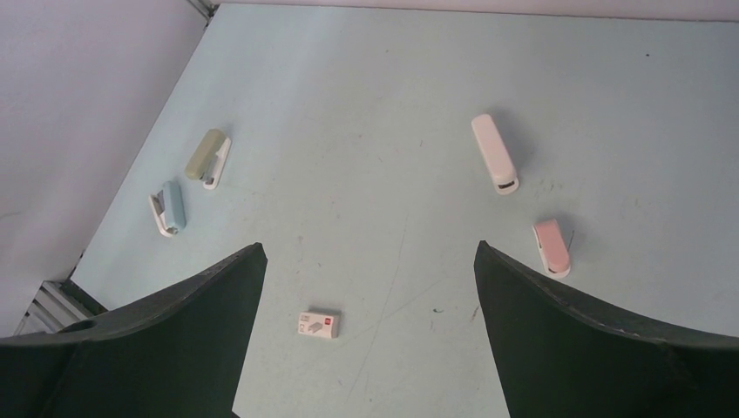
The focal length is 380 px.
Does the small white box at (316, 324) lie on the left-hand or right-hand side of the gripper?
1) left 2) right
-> 1) left
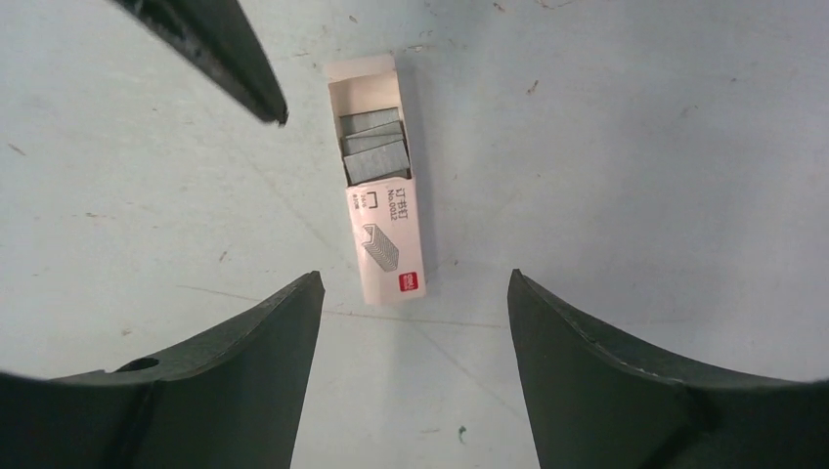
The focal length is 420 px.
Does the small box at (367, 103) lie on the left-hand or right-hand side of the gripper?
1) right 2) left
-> 2) left
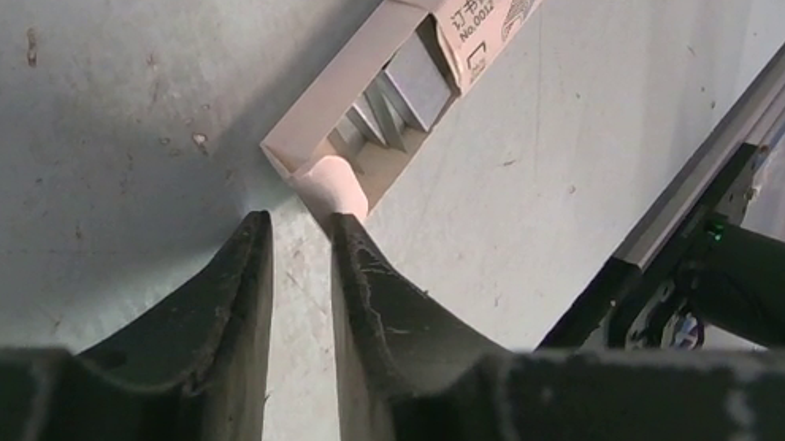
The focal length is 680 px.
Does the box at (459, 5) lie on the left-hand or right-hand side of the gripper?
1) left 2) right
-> 2) right
